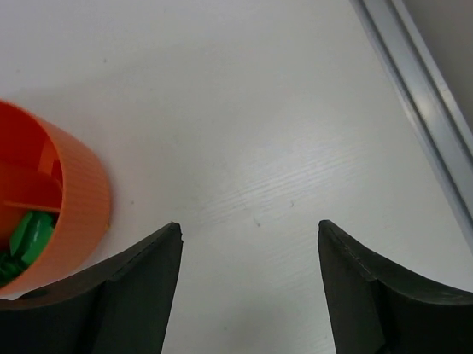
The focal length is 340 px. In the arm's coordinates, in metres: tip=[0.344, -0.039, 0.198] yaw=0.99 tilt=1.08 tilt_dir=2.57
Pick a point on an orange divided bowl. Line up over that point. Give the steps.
Orange divided bowl: at (31, 153)
Going straight down, the gripper lands at: (262, 244)
Gap right in the picture: about -0.201 m
Gap up in the picture: about 0.080 m
Picture right, in the arm's axes = (cos(yaw), sin(yaw)) = (cos(0.99), sin(0.99)) = (0.549, 0.836)
Picture up, in the arm's axes = (-sin(yaw), cos(yaw)) = (-0.836, 0.549)
Move = gap right * picture right + gap up * picture up = -0.201 * (0.549, 0.836) + 0.080 * (-0.836, 0.549) = (-0.177, -0.124) m
Target = tip + move = (0.344, -0.039) + (-0.177, -0.124) = (0.167, -0.163) m
Distance to move = sqrt((-0.177)^2 + (-0.124)^2) = 0.216 m
Already lined up (within 0.02 m)? 0.216 >= 0.02, so no
